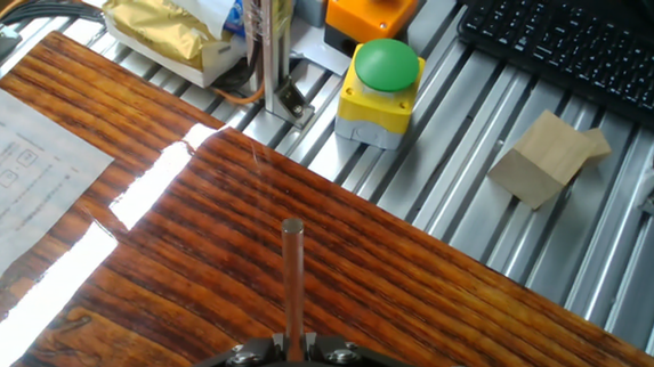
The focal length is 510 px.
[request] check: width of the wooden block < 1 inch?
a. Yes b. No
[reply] b.
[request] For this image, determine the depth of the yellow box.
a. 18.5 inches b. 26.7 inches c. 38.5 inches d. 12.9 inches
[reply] a.
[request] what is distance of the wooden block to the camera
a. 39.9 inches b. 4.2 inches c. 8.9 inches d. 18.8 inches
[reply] d.
